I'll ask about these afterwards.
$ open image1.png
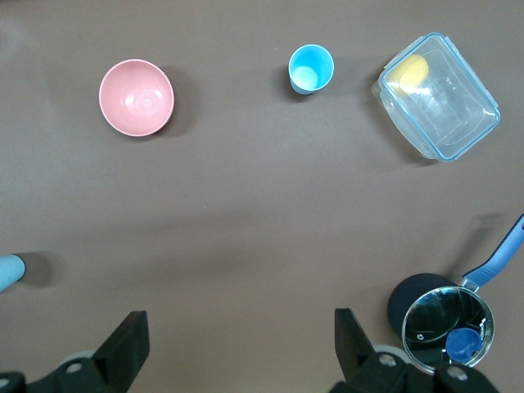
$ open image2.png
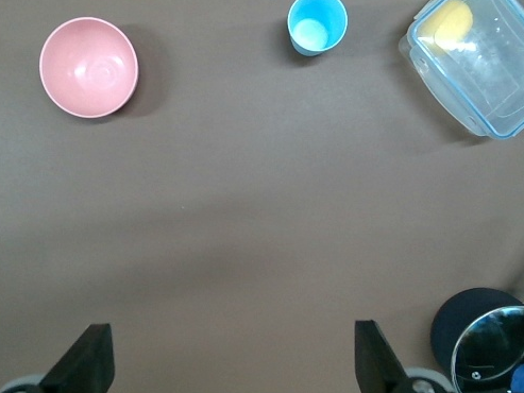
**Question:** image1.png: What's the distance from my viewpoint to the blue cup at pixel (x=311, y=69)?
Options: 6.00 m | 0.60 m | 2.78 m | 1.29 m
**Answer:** 0.60 m

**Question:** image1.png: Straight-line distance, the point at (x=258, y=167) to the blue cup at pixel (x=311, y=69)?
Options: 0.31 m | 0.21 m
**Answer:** 0.21 m

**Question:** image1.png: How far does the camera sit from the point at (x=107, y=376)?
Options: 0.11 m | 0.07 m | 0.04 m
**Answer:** 0.11 m

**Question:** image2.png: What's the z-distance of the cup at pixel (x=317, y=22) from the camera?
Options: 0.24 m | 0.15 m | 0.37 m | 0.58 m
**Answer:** 0.58 m

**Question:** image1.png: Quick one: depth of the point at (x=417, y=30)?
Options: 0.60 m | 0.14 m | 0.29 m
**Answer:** 0.60 m

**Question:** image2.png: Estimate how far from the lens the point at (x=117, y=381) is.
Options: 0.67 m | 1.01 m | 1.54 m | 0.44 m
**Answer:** 0.67 m

